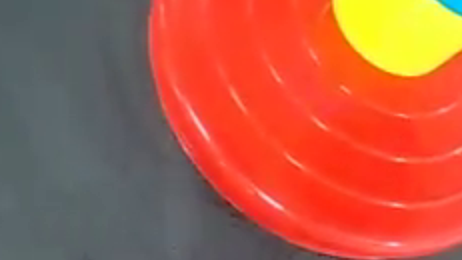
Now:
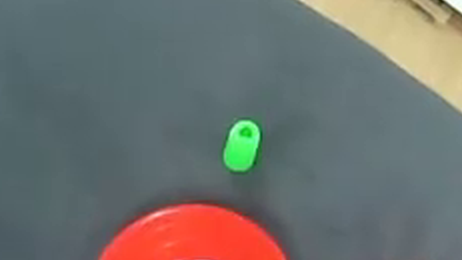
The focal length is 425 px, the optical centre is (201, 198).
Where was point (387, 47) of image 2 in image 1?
out of view
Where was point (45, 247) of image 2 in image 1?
out of view
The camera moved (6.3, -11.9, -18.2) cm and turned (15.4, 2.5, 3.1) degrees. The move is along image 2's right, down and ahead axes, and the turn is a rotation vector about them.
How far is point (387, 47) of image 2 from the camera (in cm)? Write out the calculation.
Match in image 1: out of view, so can't triangulate
Depth by eye ≈ 128.6 cm
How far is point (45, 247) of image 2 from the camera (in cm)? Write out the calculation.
Match in image 1: out of view, so can't triangulate
Depth by eye ≈ 35.6 cm
